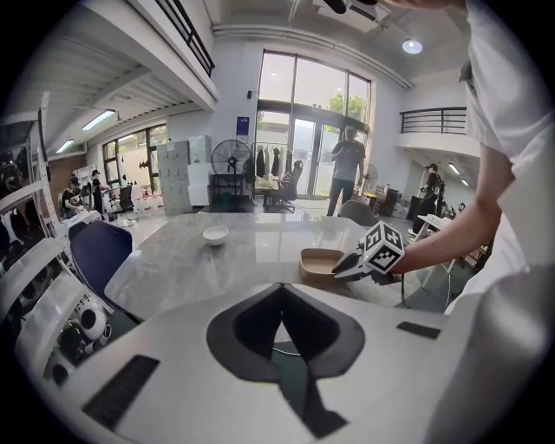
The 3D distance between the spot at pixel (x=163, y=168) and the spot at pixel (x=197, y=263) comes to 11.5 feet.
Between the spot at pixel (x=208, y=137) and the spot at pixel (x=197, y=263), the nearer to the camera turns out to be the spot at pixel (x=197, y=263).
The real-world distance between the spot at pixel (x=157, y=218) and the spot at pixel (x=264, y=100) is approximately 13.1 feet.
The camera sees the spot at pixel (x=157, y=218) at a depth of 8.1 feet.
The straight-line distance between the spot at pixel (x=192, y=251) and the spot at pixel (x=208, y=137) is 10.9 feet.
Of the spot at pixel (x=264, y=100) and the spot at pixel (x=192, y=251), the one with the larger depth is the spot at pixel (x=264, y=100).
